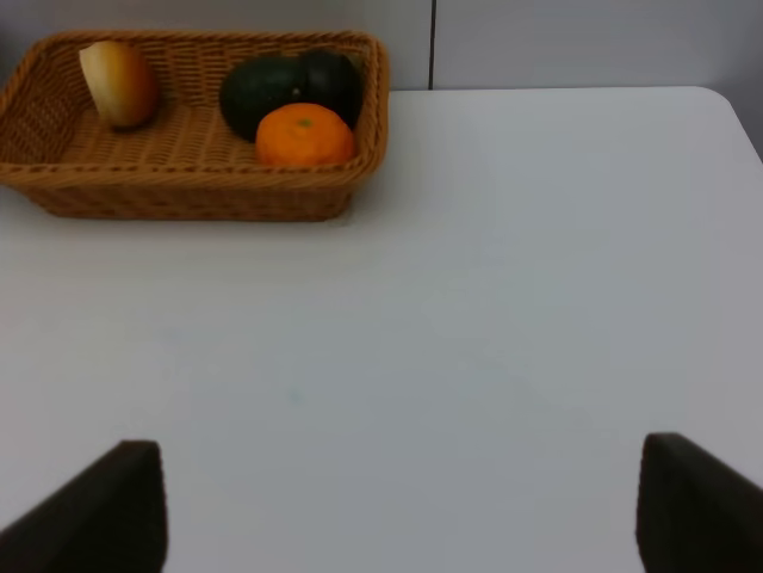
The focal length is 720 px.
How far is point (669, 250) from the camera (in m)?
0.523
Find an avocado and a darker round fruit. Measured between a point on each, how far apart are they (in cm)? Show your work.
Avocado: pixel (265, 98), depth ≈ 56.1 cm
Darker round fruit: pixel (332, 74), depth ≈ 56.3 cm
Difference across the image ≈ 5.5 cm
Depth difference = 56.3 - 56.1 = 0.2 cm
Distance = sqrt(difference across the image^2 + depth difference^2) = sqrt(5.5^2 + 0.2^2) = 5.5 cm
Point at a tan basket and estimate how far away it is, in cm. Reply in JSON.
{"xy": [180, 192], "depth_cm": 52.0}
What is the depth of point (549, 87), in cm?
67.0
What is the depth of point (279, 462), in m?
0.416
